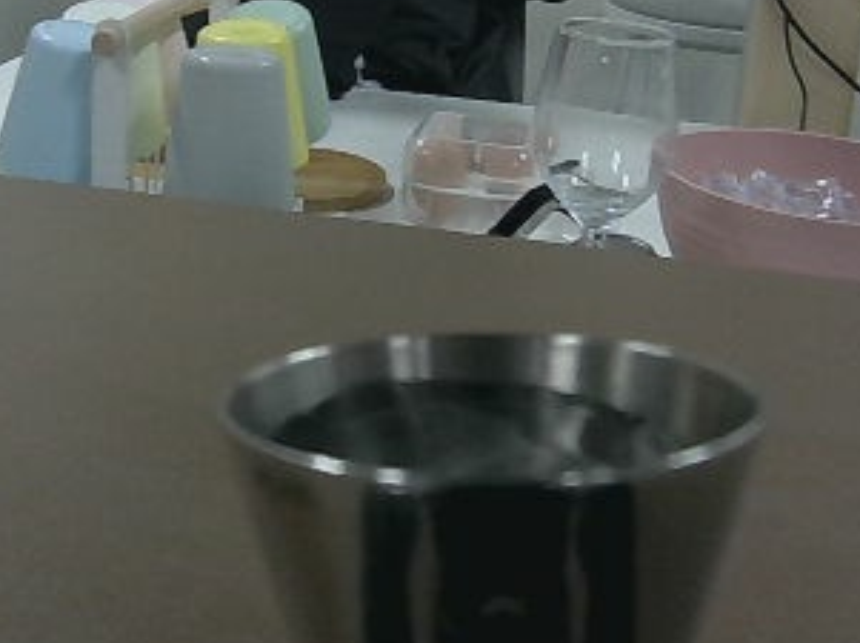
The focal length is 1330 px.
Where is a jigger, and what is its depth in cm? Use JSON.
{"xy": [495, 515], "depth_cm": 9.4}
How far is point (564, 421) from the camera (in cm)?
13.3
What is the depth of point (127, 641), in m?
0.34
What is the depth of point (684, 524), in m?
0.10
